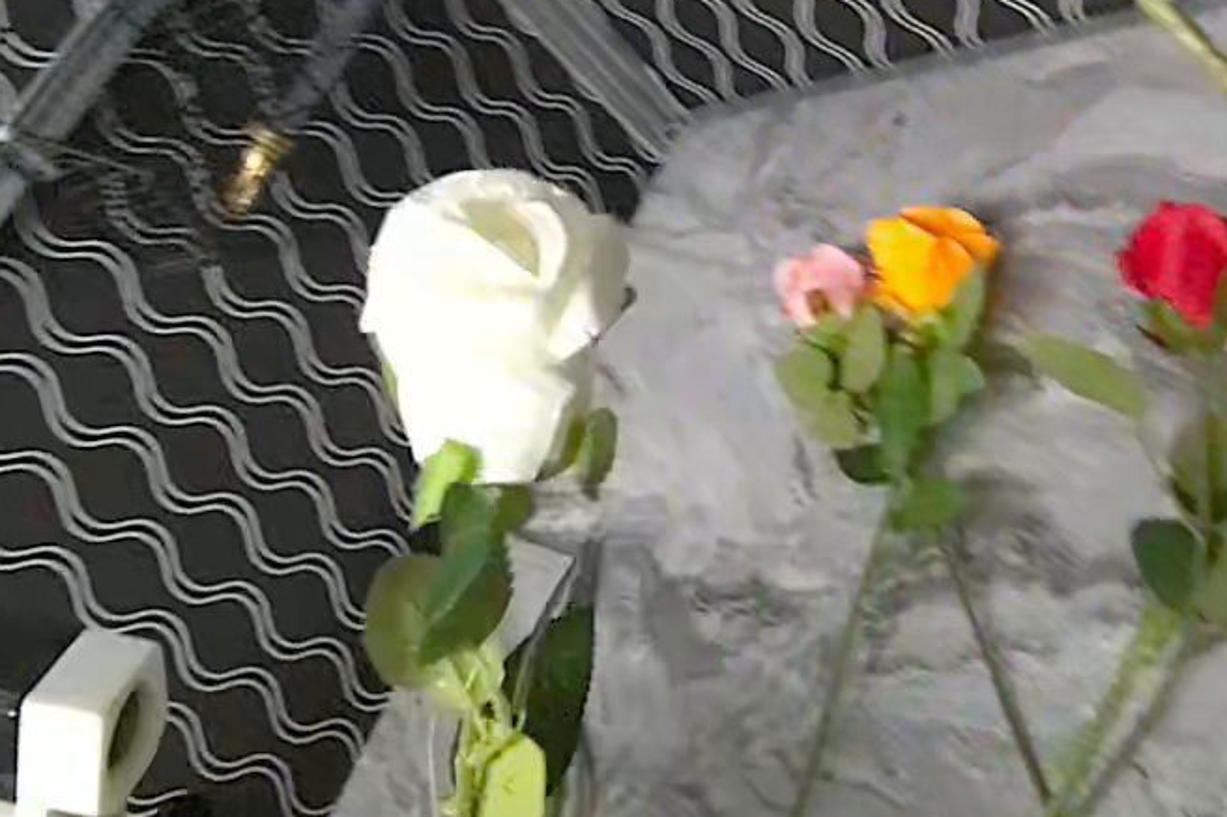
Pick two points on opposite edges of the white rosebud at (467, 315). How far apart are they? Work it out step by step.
Physical span ≈ 5.3 cm
Edges: (367, 278), (590, 362)
Span in pixels = √((590 − 367)² + (362 − 278)²) = 238 px
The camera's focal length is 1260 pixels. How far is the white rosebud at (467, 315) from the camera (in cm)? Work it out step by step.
Distance = focal length × physical span ÷ span in pixels = 1260 × 5.3 ÷ 238 = 28.1 cm
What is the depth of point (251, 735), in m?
0.862
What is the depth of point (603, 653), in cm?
74.2
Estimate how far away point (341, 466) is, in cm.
92.0
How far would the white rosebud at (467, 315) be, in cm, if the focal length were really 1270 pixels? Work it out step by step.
Distance = focal length × physical span ÷ span in pixels = 1270 × 5.3 ÷ 238 = 28.3 cm
